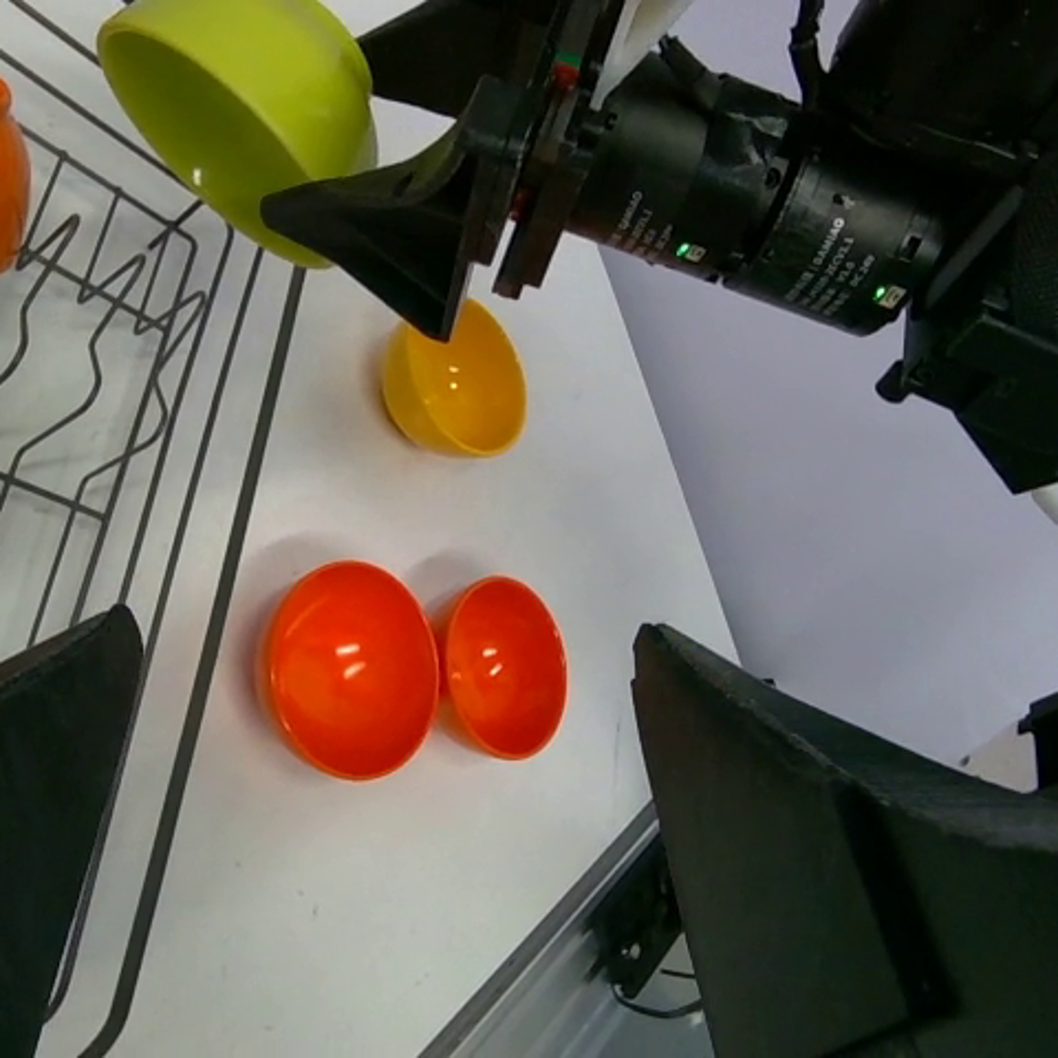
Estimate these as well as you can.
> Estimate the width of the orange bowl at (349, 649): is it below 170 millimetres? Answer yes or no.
yes
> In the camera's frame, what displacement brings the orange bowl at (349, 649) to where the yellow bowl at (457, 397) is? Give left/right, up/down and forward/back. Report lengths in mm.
66 millimetres to the right, 161 millimetres up, 117 millimetres forward
